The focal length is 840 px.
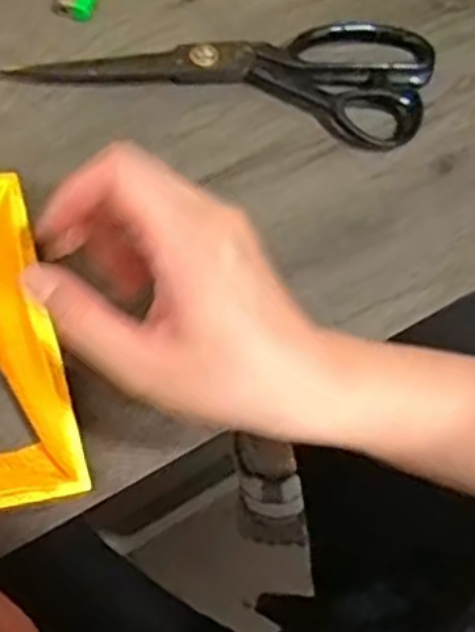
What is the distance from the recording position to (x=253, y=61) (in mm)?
488

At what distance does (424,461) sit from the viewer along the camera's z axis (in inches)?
14.88

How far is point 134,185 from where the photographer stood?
1.034ft

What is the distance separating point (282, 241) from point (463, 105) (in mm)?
144

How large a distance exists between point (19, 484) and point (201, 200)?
0.497 feet

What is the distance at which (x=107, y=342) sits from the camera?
32.4 centimetres

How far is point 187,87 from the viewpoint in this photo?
483 mm

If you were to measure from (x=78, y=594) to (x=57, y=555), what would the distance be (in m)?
0.03

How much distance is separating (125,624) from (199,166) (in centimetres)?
27.9

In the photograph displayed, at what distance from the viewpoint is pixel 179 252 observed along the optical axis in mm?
319

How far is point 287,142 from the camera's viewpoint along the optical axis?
486mm

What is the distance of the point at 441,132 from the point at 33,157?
0.766 ft

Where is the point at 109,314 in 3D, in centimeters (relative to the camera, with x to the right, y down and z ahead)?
(-5.1, 0.0, 33.0)

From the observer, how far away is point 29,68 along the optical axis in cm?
47.6

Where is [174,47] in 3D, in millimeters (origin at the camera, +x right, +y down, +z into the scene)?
(-39, -159, 502)

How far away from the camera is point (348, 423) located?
356 millimetres

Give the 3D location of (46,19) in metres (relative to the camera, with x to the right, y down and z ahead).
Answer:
(-0.115, -0.177, 0.499)

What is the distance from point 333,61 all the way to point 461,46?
8.5 centimetres
